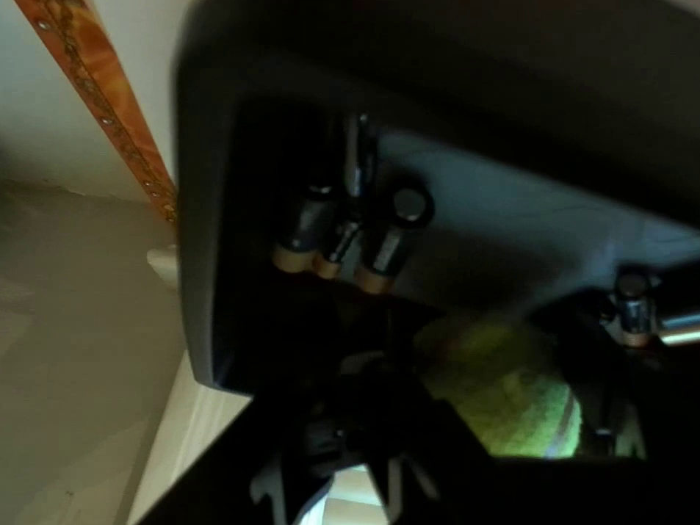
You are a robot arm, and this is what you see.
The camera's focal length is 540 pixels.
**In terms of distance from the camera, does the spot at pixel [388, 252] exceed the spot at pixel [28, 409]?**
no

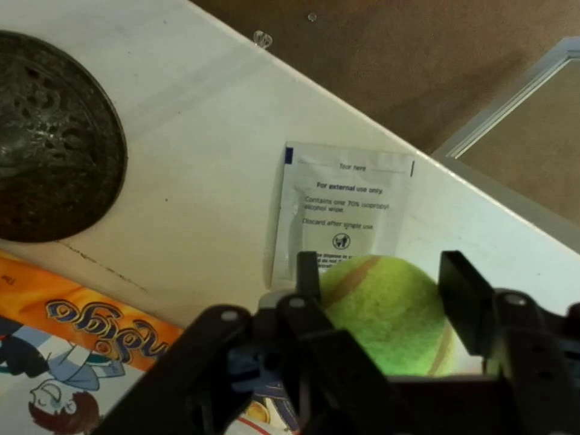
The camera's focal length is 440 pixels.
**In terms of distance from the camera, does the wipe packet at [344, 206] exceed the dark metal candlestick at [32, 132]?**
yes

